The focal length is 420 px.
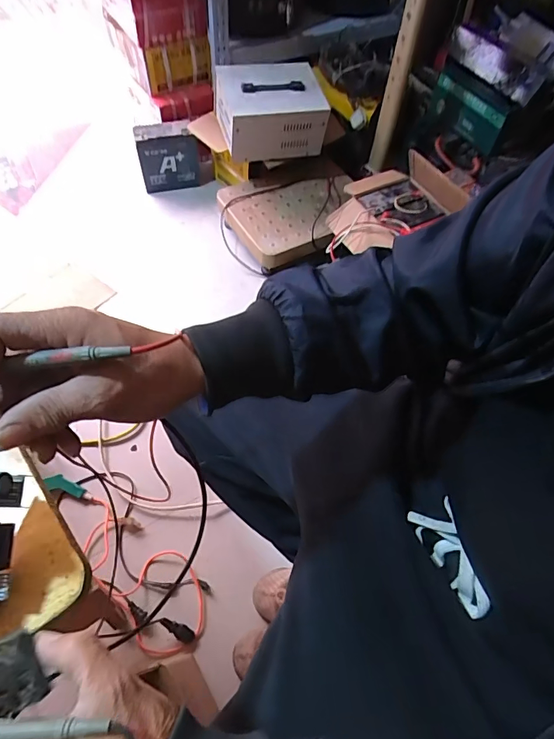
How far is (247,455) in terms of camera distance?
52.6 cm

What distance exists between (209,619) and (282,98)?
1.201 m

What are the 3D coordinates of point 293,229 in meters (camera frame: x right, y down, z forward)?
(0.047, -0.367, 1.179)

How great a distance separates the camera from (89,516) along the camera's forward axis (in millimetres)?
820

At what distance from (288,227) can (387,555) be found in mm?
971

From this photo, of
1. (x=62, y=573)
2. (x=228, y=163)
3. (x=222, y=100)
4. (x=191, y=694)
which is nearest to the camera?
(x=62, y=573)

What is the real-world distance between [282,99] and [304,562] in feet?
3.668

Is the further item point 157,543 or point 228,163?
point 228,163

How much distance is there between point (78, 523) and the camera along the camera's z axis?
31.80 inches

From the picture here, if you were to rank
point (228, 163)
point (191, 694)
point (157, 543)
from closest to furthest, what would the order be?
1. point (191, 694)
2. point (157, 543)
3. point (228, 163)

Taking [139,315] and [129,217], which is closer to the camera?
[139,315]

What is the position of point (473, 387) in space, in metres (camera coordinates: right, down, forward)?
(0.176, 0.018, 0.379)

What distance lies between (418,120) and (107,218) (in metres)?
1.008

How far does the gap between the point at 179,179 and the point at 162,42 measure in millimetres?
328

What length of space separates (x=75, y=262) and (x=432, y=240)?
1116mm

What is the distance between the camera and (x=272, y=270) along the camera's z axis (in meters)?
1.202

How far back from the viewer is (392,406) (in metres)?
0.460

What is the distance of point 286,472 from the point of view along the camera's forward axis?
1.731ft

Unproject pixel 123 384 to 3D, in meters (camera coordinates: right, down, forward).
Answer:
(-0.094, 0.011, 0.260)

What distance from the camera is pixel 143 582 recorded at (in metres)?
0.765

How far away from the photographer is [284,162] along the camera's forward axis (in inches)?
48.69

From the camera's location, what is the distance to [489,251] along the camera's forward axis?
0.308 meters

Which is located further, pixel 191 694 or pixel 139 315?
pixel 139 315
